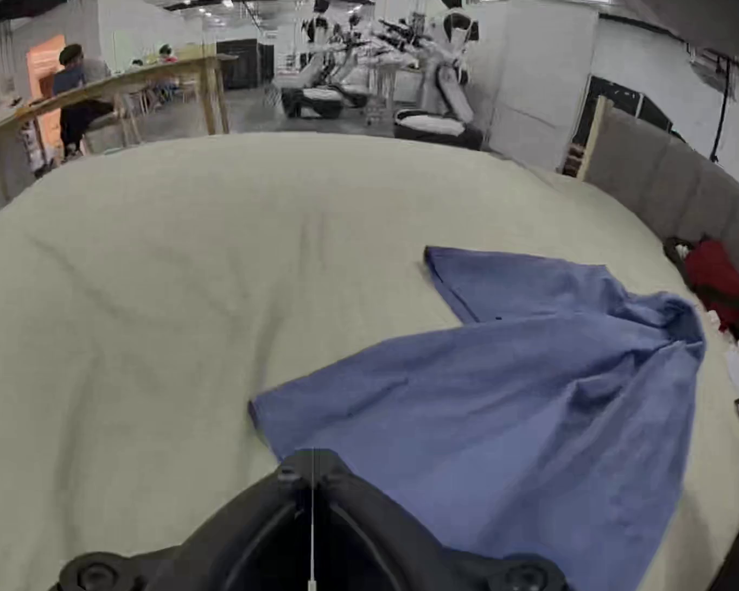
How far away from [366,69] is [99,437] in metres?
5.014

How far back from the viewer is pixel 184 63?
103.6 cm

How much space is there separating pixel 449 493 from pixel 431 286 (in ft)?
0.695

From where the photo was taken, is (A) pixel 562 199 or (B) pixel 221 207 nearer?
(B) pixel 221 207

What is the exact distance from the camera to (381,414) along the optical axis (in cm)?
18.3

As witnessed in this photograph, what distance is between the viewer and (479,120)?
300.2cm

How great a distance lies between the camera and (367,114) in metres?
3.688

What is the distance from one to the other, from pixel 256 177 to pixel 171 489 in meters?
0.504

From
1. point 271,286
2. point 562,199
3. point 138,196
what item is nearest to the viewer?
point 271,286

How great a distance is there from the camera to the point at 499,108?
2.698 metres

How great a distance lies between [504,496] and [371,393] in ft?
0.363

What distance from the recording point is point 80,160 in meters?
0.641

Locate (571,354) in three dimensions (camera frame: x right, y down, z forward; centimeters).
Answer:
(19.3, 5.0, 25.3)

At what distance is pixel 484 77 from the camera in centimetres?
271.0

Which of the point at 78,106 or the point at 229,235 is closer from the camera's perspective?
the point at 229,235

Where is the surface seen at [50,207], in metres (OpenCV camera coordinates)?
(-0.652, -0.209, 0.389)

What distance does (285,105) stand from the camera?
3021mm

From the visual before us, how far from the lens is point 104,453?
0.133m

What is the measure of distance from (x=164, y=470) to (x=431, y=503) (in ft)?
0.534

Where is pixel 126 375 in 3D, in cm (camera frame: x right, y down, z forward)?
(-18.6, 6.0, 18.1)

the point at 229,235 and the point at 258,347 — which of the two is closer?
the point at 258,347

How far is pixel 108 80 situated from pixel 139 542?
185.8 cm

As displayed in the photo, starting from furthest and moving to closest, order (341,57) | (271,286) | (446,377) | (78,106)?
(341,57) → (78,106) → (271,286) → (446,377)
